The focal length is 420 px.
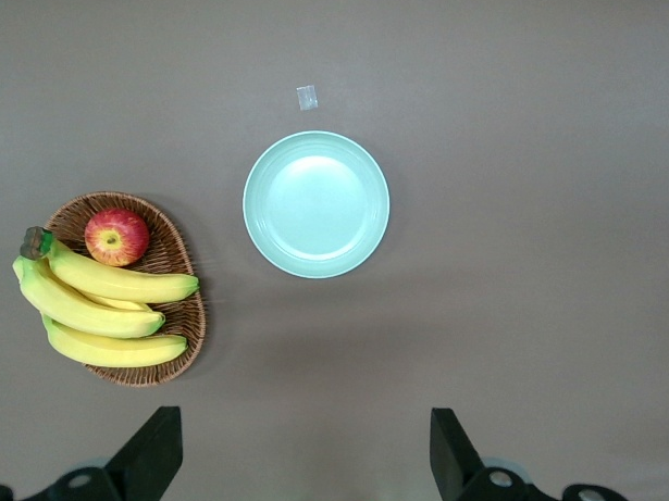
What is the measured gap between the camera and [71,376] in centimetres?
62.5

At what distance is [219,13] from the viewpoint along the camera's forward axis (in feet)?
1.807

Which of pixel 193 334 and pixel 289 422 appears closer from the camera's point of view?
pixel 193 334

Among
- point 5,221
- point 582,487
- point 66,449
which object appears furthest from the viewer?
point 66,449

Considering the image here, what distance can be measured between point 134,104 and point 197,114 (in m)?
0.085

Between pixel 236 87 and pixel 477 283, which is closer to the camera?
pixel 236 87

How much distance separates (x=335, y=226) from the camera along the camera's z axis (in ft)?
1.936

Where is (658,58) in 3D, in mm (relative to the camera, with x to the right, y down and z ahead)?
(435, -258, 568)

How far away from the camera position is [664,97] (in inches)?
22.66

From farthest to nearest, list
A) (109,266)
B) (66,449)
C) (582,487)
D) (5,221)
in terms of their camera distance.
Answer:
1. (66,449)
2. (5,221)
3. (109,266)
4. (582,487)

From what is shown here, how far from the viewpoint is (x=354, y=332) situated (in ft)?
2.034

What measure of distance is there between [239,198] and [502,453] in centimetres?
56.2

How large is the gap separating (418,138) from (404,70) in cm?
9.2

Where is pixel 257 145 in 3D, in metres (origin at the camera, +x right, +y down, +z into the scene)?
(-0.105, -0.144, 0.578)

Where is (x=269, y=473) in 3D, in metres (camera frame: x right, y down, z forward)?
(-0.103, 0.352, 0.654)

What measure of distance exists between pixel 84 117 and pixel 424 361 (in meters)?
0.590

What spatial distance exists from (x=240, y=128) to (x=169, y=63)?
0.410 ft

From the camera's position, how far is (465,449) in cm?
11.8

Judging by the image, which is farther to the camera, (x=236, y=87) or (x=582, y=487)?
(x=236, y=87)

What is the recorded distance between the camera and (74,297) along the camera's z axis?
0.527m

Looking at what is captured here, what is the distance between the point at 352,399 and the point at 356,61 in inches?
19.05

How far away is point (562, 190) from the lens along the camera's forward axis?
0.593 meters

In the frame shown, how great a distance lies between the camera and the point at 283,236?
589 millimetres
